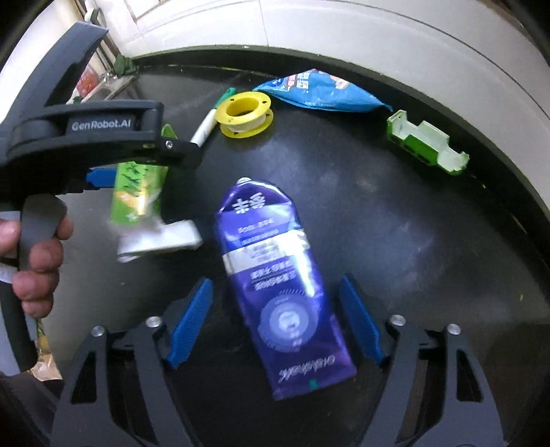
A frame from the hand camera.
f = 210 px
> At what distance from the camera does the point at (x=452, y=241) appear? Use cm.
roughly 11.5 centimeters
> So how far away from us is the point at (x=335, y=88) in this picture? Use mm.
roughly 162 millimeters
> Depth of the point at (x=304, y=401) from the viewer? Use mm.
roughly 93 millimeters
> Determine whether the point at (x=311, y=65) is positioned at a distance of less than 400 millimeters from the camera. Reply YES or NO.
YES
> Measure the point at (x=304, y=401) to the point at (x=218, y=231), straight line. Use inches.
roughly 4.6 inches
